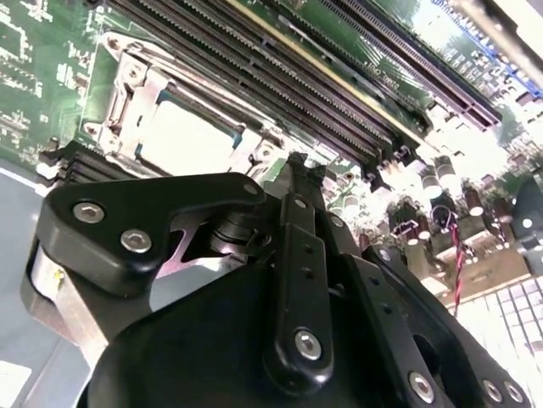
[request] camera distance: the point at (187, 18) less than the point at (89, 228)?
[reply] No
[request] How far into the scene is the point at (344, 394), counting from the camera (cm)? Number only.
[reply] 6.4
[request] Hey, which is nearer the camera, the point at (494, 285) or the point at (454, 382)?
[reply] point at (454, 382)
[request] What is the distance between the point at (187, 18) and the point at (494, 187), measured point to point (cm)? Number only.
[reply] 16.1
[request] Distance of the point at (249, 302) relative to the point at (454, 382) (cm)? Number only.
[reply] 5.3
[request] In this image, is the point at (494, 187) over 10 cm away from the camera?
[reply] Yes
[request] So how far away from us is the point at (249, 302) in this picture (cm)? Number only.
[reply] 7.5
